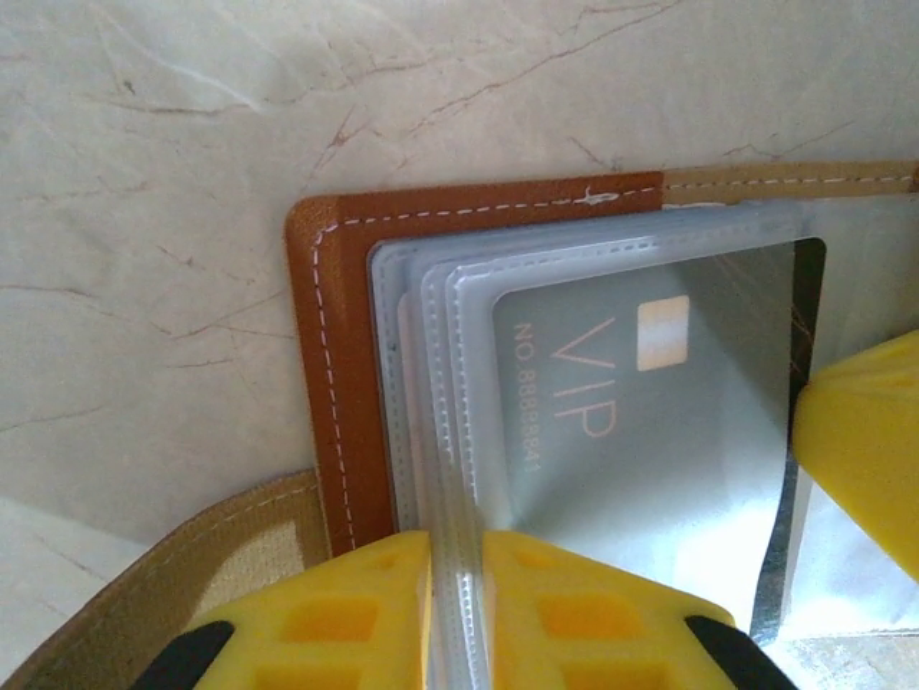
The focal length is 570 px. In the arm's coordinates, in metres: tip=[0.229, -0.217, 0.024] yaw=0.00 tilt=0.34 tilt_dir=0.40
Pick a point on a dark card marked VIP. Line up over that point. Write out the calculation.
Dark card marked VIP: at (632, 390)
Where the gripper would land: (456, 560)
Offset right in the picture ~ 0.029 m
Offset up in the picture ~ 0.027 m
Picture right, in the arm's axes = (cos(yaw), sin(yaw)) = (cos(0.00), sin(0.00)) = (1.000, 0.000)
Picture up, in the arm's axes = (-sin(yaw), cos(yaw)) = (0.000, 1.000)
Move = offset right * picture right + offset up * picture up = 0.029 * (1.000, 0.000) + 0.027 * (0.000, 1.000) = (0.029, 0.027) m
New position = tip + move = (0.229, -0.217) + (0.029, 0.027) = (0.258, -0.190) m
Distance to move = sqrt(0.029**2 + 0.027**2) = 0.040 m
Lined up before the move (within 0.02 m)? 0.040 >= 0.02, so no
